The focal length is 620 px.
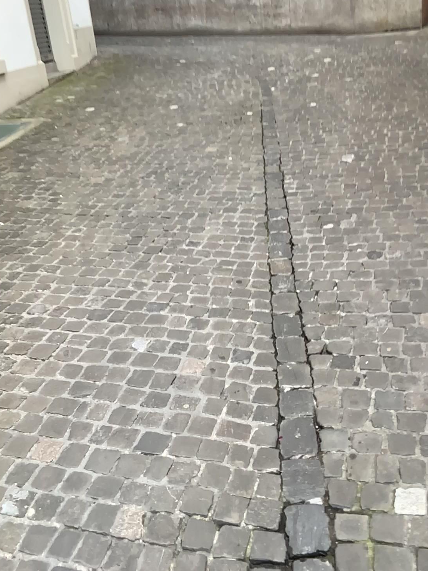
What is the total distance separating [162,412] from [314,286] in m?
1.05

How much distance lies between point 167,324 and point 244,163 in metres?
2.26

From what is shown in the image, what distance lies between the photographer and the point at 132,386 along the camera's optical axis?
244cm

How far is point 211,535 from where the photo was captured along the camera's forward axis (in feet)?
5.98

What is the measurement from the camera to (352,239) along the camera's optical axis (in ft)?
11.0

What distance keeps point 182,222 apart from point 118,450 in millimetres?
1937

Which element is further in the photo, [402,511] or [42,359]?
[42,359]

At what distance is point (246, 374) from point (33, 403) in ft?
2.67

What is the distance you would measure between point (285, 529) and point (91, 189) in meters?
3.21

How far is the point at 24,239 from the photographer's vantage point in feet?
12.4

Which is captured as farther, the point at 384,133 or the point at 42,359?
the point at 384,133

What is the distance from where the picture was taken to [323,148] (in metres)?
4.78

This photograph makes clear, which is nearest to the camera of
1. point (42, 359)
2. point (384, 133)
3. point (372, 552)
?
point (372, 552)

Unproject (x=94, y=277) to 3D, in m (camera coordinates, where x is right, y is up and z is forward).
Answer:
(-0.62, 0.04, 3.24)

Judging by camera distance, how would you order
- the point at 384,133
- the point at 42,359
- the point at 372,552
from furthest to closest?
1. the point at 384,133
2. the point at 42,359
3. the point at 372,552

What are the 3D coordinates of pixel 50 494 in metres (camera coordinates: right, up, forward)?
(-0.51, -0.65, 2.00)

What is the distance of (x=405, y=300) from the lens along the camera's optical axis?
2733 millimetres

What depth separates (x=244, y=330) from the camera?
2710 millimetres

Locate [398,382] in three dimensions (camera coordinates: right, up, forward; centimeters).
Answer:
(67, -35, 226)

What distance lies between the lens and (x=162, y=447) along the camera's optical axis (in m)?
2.14

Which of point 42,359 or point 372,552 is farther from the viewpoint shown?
point 42,359

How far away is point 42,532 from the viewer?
74.1 inches

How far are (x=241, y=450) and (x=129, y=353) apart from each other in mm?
736
